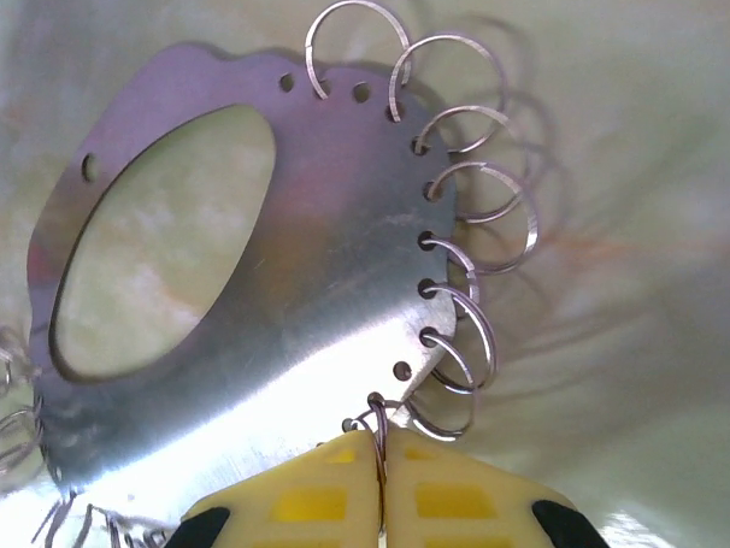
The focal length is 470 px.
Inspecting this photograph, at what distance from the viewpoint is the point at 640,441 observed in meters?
0.086

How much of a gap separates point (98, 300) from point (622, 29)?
0.154m

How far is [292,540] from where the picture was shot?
5.9cm

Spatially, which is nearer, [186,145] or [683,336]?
[683,336]

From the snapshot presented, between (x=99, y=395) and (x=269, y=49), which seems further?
(x=99, y=395)

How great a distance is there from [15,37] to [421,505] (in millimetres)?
183

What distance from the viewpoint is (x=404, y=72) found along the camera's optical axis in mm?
97

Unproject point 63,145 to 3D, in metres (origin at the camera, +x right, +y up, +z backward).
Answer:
(-0.095, 0.041, -0.147)

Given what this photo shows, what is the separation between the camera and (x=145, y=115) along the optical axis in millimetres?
130

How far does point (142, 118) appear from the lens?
131 millimetres

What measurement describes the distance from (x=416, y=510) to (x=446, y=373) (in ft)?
0.132

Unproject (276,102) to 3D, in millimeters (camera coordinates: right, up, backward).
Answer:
(-21, 41, -111)

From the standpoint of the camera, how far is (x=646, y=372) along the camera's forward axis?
0.084 m

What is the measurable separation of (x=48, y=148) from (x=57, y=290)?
0.152 ft

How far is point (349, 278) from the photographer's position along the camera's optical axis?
10.5 centimetres

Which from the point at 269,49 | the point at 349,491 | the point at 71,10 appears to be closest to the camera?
the point at 349,491

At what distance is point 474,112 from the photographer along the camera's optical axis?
0.303 feet
